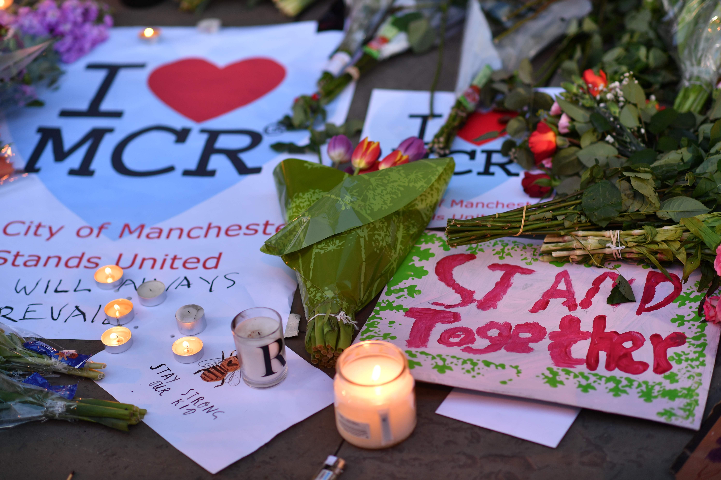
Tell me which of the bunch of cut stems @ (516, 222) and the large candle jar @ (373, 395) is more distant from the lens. the bunch of cut stems
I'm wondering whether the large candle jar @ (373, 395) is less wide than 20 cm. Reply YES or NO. YES
